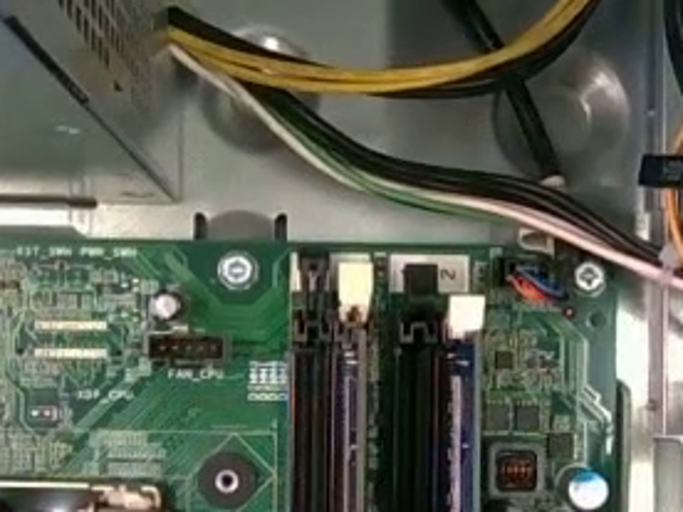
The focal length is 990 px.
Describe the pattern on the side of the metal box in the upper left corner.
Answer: It has a grid of small dark ventilation holes.
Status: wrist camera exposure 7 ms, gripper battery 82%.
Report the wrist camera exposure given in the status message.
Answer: 7 ms
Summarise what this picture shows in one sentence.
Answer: The inside of an open computer case, with a green circuit board below bundles of coloured cables and a metal box at the upper left.
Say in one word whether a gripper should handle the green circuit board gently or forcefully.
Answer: Gently
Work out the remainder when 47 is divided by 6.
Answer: The remainder is 5
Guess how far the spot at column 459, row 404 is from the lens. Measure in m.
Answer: 0.184
